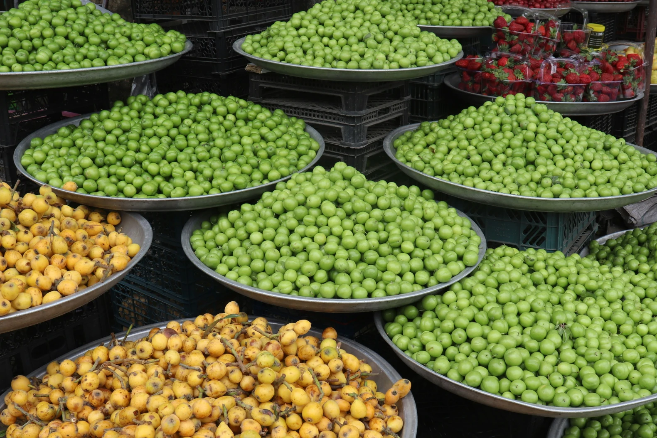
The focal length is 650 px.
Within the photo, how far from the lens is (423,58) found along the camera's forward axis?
3.87 m

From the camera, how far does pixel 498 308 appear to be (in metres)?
2.73

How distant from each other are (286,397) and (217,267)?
92 cm

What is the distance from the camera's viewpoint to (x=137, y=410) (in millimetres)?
2168

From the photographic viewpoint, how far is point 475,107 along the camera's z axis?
14.2ft

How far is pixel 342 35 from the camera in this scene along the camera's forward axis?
3.99 m

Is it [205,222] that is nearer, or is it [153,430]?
[153,430]

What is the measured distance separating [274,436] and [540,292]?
54.9 inches

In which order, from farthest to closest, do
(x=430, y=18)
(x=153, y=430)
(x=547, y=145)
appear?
(x=430, y=18), (x=547, y=145), (x=153, y=430)

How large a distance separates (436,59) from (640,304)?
1862 mm

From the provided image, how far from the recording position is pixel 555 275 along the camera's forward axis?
9.93ft

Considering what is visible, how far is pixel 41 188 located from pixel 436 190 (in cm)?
205

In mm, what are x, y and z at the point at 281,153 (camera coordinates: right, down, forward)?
(-257, -355, 3630)

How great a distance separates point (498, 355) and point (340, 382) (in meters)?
0.66

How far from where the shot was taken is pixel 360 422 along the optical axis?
7.42ft

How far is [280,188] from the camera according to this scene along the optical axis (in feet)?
10.6

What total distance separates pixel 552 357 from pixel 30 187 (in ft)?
9.25

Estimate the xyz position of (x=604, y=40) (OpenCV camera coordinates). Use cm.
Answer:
(318, -205, 760)

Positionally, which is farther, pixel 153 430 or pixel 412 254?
pixel 412 254

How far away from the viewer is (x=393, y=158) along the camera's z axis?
3.88m

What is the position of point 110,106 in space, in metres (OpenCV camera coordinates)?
(-1.34, -0.69, 4.08)

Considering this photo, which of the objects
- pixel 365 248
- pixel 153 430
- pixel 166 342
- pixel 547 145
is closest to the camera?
pixel 153 430

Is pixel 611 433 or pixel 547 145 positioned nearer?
pixel 611 433
